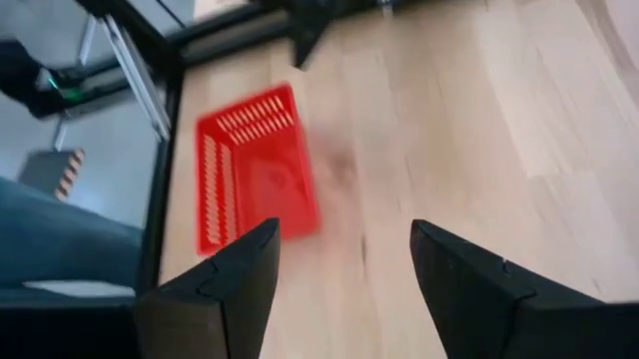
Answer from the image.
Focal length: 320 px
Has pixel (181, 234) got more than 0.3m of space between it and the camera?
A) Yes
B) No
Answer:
A
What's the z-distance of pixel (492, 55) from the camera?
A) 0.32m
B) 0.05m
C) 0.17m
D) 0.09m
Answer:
A
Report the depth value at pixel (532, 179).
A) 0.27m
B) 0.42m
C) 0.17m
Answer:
A
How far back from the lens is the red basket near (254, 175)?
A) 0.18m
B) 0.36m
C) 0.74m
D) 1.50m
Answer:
B
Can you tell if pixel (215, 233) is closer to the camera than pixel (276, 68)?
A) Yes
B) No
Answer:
A
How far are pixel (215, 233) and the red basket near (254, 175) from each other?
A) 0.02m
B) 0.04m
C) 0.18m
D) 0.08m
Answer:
D
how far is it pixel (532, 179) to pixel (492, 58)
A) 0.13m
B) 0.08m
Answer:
A
